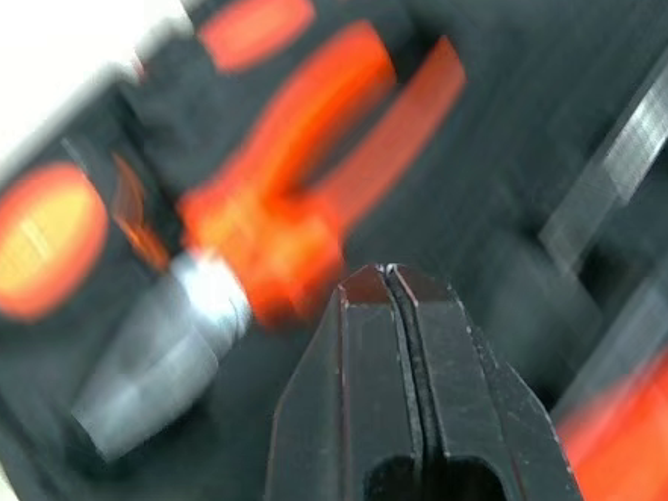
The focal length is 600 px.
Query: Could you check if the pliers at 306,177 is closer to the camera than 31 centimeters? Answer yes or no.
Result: yes
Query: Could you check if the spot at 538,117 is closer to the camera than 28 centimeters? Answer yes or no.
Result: yes
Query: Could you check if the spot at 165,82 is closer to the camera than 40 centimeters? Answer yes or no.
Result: yes
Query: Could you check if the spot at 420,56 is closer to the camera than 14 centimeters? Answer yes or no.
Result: no
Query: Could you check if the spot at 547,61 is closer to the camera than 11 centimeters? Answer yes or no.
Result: no
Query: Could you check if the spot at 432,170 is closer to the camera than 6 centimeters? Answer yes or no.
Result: no
